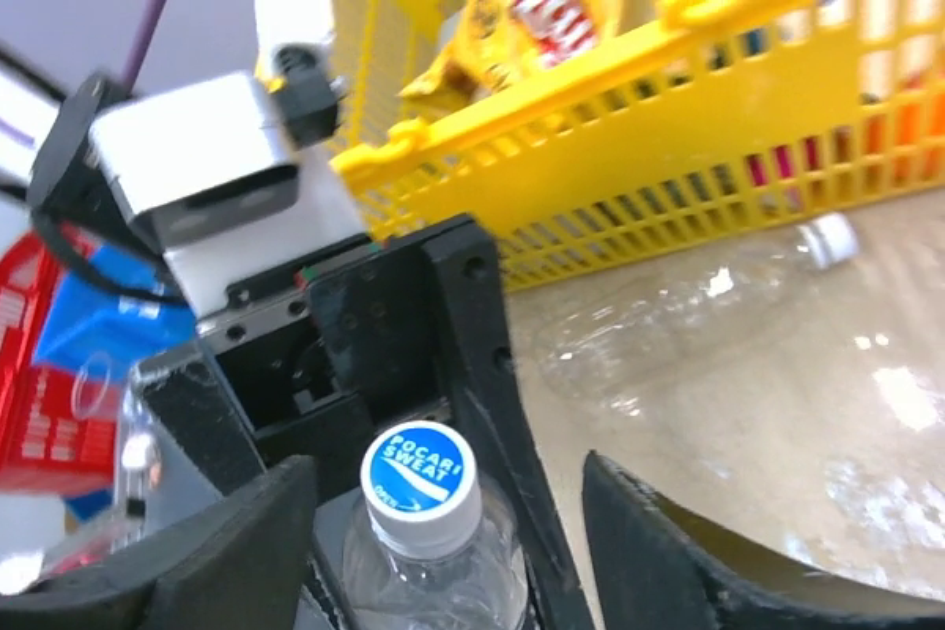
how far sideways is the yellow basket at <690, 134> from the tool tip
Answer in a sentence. The left/right displacement of the yellow basket relative to the tool tip is 13 cm right.
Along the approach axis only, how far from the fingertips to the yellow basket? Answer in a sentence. Depth-wise, along the approach, the yellow basket lies in front of the fingers by 23 cm.
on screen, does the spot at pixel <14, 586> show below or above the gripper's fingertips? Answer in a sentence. In the 2D image, the spot at pixel <14, 586> is below the gripper's fingertips.
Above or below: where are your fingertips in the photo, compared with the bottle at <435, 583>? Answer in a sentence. In the photo, the fingertips are above the bottle at <435, 583>.
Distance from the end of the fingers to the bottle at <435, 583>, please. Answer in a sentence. Measured at the fingertips, my distance to the bottle at <435, 583> is 5 cm.
